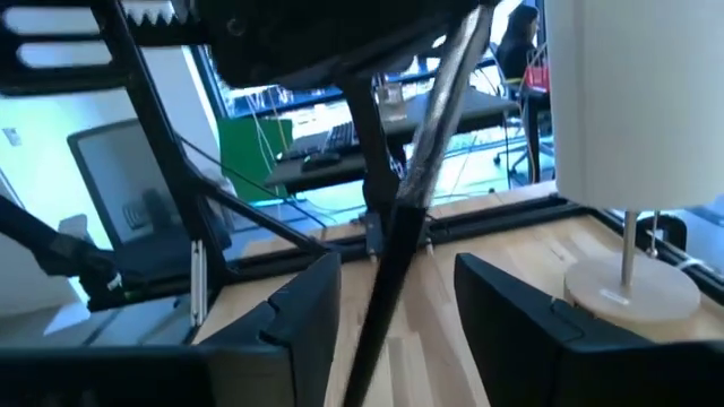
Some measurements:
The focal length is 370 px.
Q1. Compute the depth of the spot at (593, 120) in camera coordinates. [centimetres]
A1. Around 34.7 cm.

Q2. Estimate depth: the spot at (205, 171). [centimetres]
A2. Around 66.4 cm.

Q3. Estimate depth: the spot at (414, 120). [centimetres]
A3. Around 111.0 cm.

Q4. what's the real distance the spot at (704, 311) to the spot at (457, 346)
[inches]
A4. Around 11.6 in.

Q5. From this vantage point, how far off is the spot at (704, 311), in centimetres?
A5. Around 43.7 cm.

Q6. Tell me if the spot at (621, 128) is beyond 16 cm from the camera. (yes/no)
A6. Yes.

